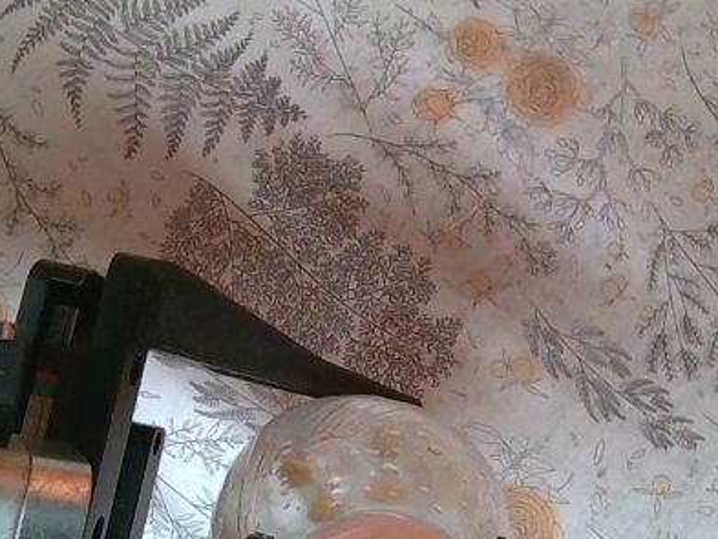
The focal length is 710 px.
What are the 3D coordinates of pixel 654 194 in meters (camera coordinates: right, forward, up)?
(0.150, 0.362, 0.037)

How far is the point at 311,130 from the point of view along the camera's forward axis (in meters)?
0.361

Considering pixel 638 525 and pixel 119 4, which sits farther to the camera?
pixel 119 4

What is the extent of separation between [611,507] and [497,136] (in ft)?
0.626

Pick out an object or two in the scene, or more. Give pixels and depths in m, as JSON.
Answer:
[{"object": "floral cloth", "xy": [603, 172], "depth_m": 0.363}]

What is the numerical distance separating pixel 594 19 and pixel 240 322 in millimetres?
290

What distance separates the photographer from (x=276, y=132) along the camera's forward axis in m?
0.360

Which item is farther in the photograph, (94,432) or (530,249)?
(530,249)

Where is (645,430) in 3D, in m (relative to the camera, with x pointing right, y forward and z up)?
(0.141, 0.339, -0.079)

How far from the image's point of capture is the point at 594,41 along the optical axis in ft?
1.232

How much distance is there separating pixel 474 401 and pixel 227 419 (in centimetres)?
11.8

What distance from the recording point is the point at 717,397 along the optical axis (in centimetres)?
34.4

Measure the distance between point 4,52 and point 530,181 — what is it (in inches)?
10.54

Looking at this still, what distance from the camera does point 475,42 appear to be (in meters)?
0.373

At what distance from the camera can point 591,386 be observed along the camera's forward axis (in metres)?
0.343

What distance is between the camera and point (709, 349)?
1.142 feet

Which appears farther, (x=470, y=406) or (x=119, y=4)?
(x=119, y=4)

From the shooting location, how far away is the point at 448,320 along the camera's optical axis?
1.135 feet
